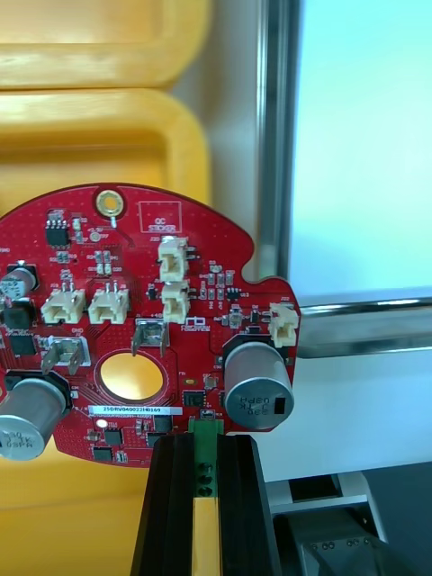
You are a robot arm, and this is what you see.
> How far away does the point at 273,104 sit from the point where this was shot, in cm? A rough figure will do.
20
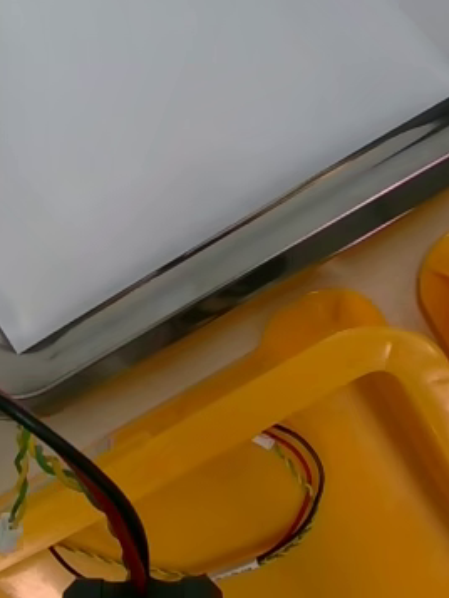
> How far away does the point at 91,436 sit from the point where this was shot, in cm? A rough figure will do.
28
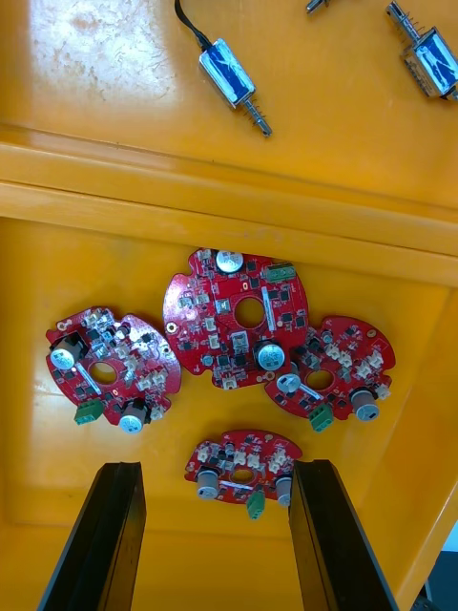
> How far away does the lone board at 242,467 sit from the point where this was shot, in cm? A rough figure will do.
29
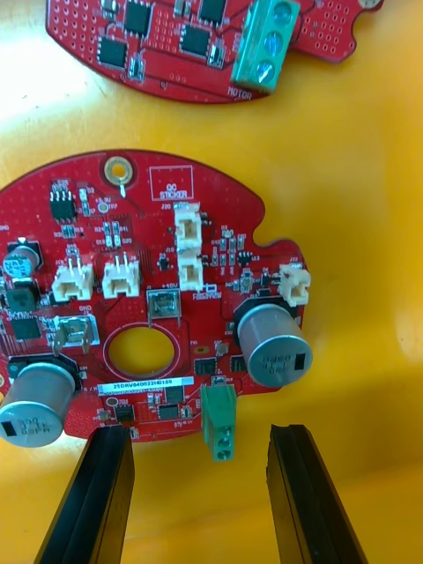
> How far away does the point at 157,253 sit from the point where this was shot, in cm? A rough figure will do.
8
